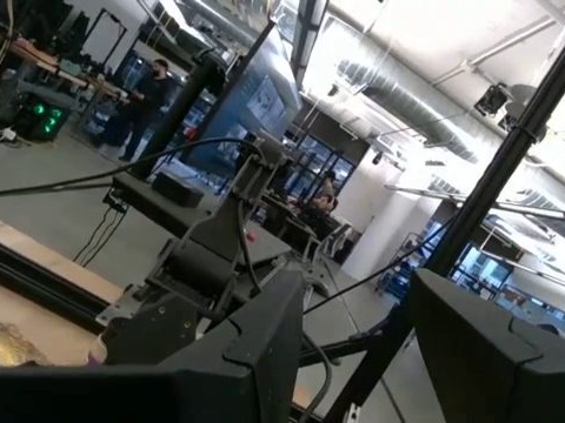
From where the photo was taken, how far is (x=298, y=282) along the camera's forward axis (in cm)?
9.6

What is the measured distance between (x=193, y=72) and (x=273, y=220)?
8.180 ft

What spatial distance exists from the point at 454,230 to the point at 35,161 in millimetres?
4132

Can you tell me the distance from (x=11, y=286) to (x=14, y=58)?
4.182 metres

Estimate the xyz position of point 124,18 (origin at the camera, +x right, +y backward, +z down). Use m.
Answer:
(-1.971, -4.979, -2.432)

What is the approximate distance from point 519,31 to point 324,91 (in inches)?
103.20

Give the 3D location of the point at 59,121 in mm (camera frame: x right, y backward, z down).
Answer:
(-2401, -4354, -975)

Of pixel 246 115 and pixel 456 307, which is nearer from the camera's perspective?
pixel 456 307

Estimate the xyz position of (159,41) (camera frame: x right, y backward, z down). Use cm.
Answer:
(-158.7, -513.3, -221.7)

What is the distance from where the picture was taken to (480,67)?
3.343 m

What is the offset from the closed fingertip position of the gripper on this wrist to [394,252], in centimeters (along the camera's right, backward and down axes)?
(157.8, -516.7, 55.5)

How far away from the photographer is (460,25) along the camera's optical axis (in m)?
3.020

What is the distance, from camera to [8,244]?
0.718 metres

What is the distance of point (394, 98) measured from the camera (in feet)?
13.510

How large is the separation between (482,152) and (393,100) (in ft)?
3.697

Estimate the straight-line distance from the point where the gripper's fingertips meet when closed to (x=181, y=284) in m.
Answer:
0.316

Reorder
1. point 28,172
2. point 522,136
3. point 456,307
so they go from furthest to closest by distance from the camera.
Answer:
point 28,172 > point 522,136 > point 456,307

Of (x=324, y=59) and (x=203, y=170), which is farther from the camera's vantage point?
(x=324, y=59)

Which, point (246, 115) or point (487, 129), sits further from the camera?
point (487, 129)

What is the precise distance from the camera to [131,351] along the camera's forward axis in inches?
12.07

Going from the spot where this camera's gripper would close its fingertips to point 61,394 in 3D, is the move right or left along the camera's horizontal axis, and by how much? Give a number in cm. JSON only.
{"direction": "left", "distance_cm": 4.1}

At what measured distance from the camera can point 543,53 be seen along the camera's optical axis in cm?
274.9

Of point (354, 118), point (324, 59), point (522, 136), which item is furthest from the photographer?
point (354, 118)

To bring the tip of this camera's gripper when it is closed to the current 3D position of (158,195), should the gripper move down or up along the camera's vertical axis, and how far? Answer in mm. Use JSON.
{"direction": "up", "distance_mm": 63}

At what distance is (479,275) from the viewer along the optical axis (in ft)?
16.097

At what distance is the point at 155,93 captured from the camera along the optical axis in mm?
5024

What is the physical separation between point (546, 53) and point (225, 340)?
356.6 cm
